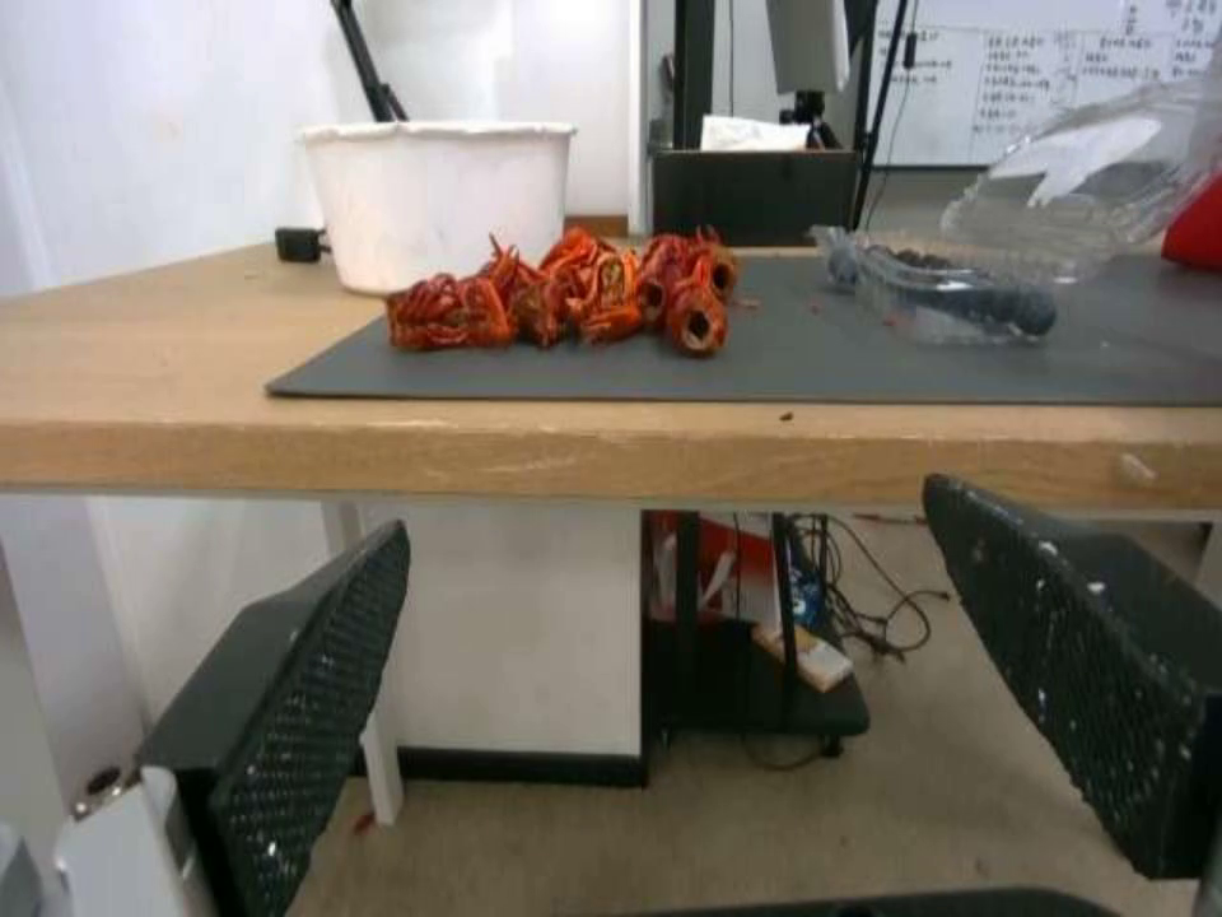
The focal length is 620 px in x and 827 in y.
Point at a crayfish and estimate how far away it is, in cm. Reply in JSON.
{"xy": [532, 307], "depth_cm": 34.0}
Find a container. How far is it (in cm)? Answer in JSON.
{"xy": [414, 192], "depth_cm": 44.4}
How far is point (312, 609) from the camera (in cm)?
9.3
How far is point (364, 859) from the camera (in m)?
1.055
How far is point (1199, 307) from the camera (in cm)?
38.7
